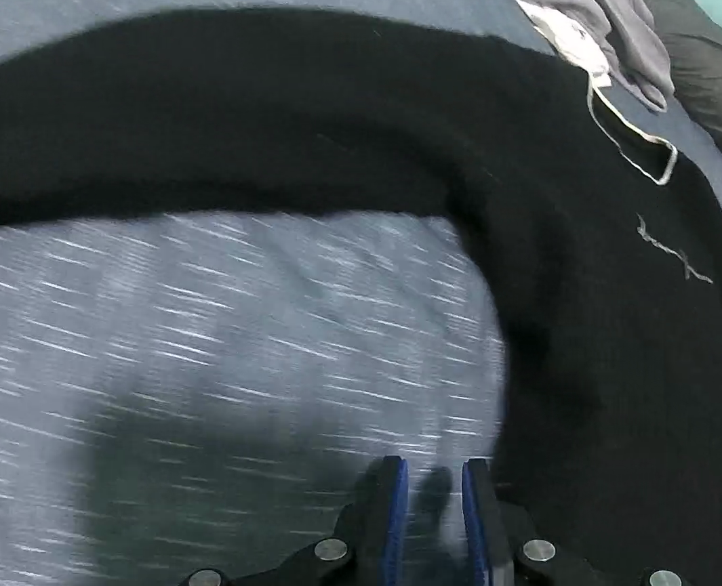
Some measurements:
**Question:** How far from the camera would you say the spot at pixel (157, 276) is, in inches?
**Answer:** roughly 4.5 inches

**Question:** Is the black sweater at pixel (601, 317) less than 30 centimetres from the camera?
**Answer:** yes

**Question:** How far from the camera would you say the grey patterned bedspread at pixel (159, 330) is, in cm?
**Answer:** roughly 10.8 centimetres

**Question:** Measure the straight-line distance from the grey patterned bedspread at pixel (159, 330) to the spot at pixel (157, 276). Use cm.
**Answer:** roughly 1.7 centimetres

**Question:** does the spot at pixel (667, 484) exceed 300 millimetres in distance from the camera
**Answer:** no

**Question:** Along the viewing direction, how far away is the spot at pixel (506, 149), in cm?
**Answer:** roughly 19.7 centimetres

